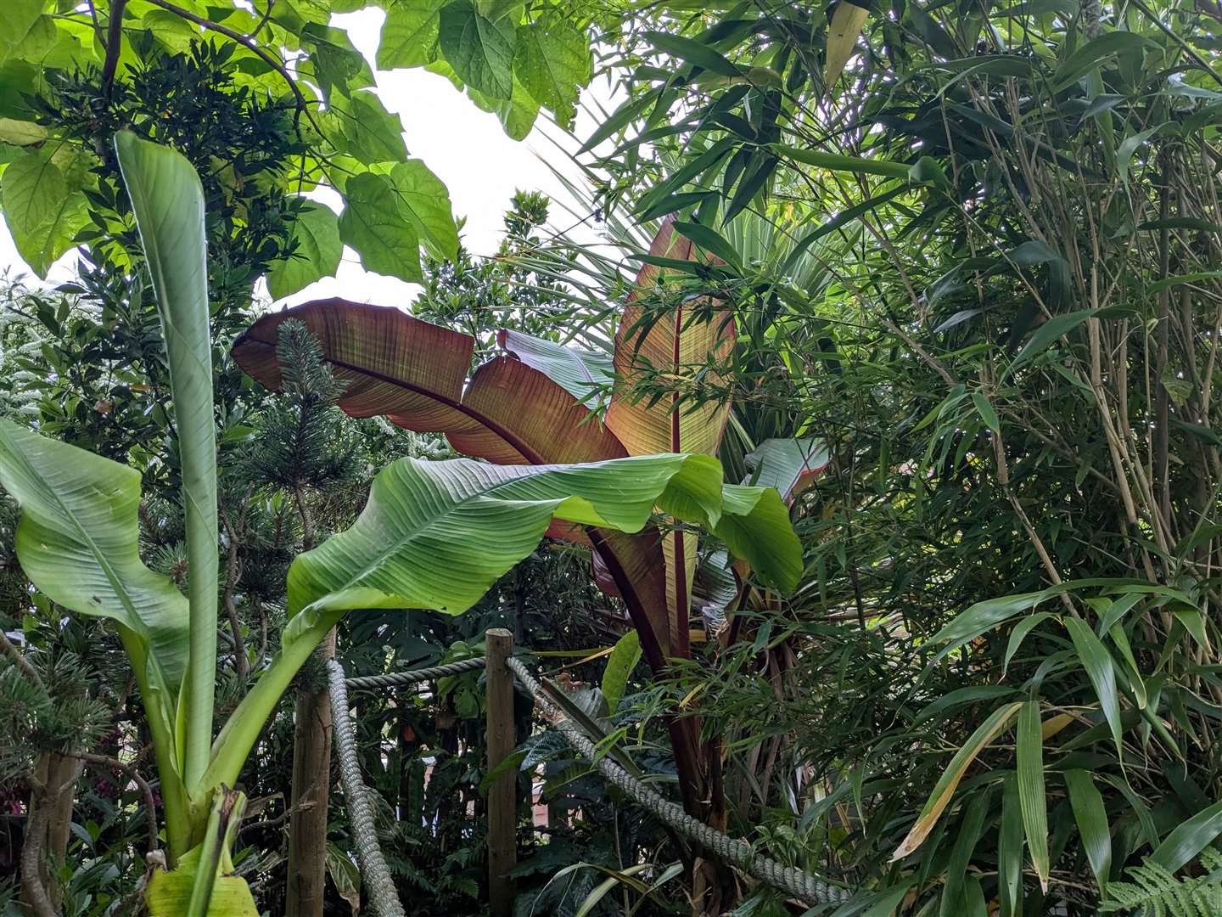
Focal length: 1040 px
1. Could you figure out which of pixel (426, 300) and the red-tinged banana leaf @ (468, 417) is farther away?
Pixel (426, 300)
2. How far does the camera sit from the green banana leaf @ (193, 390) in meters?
1.82 m
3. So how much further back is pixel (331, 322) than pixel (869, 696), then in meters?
0.71 m
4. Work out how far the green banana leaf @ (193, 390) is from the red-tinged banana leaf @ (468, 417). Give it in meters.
1.03 m
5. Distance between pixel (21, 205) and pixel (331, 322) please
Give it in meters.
0.76 m
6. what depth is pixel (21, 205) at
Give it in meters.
2.47 m
